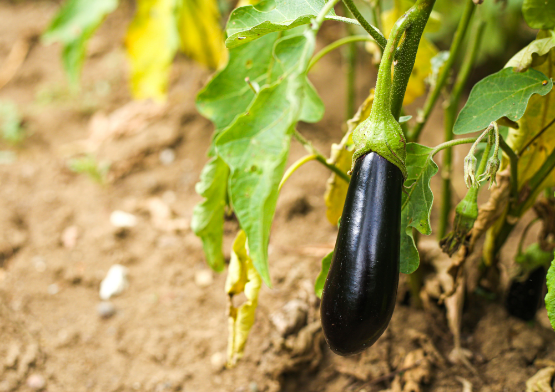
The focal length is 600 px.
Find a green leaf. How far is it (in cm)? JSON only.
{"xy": [264, 147], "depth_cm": 41.3}
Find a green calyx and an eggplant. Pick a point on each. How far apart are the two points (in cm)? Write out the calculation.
Green calyx: at (381, 114), depth ≈ 42.4 cm
Eggplant: at (365, 258), depth ≈ 42.6 cm
Gap across the image ≈ 10.3 cm
Depth gap = 42.6 − 42.4 = 0.2 cm
Distance = √(gap across the image² + depth gap²) = √(10.3² + 0.2²) = 10.3 cm
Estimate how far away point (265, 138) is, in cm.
41.9
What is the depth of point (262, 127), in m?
0.426
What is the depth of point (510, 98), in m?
0.475
